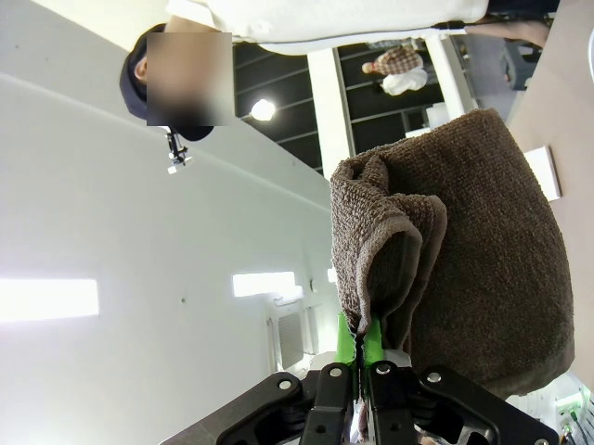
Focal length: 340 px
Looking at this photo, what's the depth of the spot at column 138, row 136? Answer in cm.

~190.2 cm

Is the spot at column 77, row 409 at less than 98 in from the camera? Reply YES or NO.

YES

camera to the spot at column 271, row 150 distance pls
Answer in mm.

~3584 mm

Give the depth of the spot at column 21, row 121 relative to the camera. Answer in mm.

~1182 mm

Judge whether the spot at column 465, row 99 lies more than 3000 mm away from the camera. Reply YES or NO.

NO

